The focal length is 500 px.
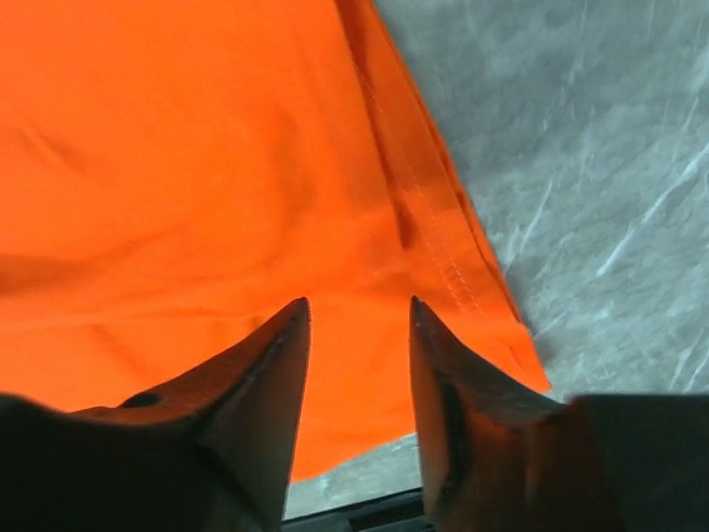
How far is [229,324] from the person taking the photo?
8.17 inches

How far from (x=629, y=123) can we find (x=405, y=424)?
0.588ft

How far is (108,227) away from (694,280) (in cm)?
24.7

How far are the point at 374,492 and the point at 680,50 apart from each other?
0.28 m

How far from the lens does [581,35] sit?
14.8 centimetres

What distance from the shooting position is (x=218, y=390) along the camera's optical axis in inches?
3.27

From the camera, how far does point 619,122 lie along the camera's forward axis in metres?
0.17

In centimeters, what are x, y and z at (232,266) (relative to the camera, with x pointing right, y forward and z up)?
(-4.6, 19.0, 0.0)

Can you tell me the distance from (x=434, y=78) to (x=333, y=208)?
2.21 inches

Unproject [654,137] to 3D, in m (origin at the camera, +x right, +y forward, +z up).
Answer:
(0.109, 0.172, 0.047)

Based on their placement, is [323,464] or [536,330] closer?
[536,330]

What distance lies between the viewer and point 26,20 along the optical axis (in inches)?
5.30

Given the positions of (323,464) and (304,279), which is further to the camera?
(323,464)

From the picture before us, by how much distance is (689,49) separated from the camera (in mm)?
153

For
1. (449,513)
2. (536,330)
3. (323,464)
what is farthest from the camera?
(323,464)

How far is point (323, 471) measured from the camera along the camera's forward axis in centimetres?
28.1

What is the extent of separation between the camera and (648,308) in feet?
0.74

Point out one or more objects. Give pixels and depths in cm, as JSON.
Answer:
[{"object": "stitched hem", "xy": [447, 247], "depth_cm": 19.2}]
